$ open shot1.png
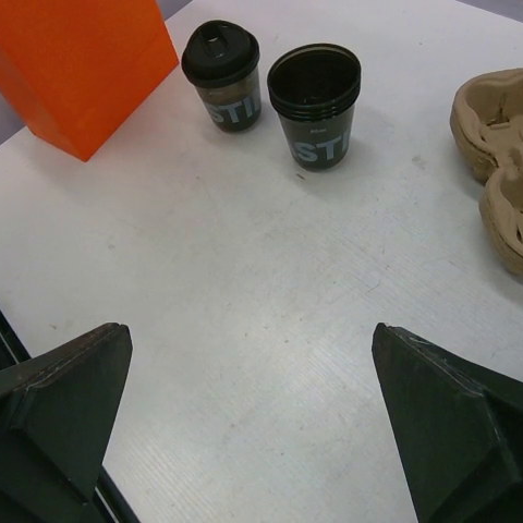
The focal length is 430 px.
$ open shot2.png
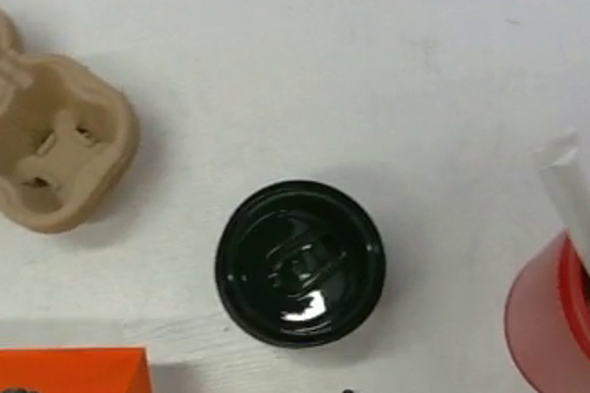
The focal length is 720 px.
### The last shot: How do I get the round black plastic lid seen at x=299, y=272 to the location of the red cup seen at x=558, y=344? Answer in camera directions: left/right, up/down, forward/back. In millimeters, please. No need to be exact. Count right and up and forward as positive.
[+105, -33, -77]

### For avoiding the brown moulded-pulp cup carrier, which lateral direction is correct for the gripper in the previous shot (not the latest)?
left

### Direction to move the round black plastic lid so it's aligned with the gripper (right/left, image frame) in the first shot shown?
right

